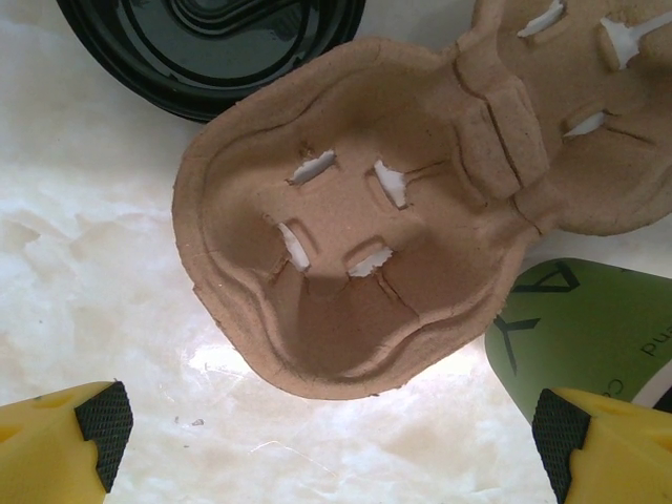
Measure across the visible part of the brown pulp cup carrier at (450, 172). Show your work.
Actual span ≈ 9.1 cm
Endpoints: (364, 38), (516, 274)
Apparent span = √((516 − 364)² + (274 − 38)²) = 281 px
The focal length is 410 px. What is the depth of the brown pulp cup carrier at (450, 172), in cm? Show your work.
Distance = focal length × actual span ÷ apparent span = 410 × 9.1 ÷ 281 = 13.3 cm
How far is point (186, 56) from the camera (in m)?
0.136
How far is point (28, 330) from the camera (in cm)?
17.2
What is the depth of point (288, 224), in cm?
17.0
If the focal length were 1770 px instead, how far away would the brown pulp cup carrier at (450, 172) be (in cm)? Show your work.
Distance = focal length × actual span ÷ apparent span = 1770 × 9.1 ÷ 281 = 57.3 cm
